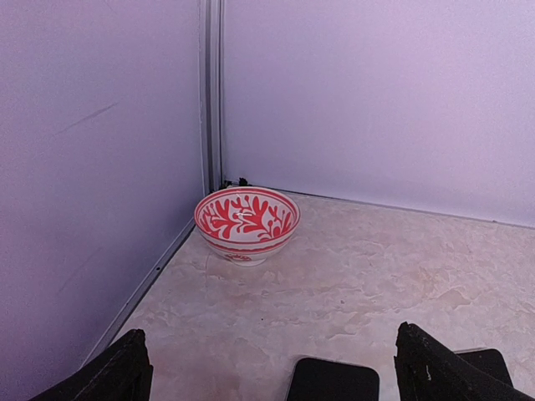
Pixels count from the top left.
<question>Quick one: is the red-and-white patterned bowl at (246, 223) leftward of the tool tip? Reply YES or NO.</question>
<answer>YES</answer>
<question>What's the forward offset of the red-and-white patterned bowl from the fingertips along the tool axis (m)? Reply in plain English.</question>
<answer>That'd be 0.253 metres.</answer>
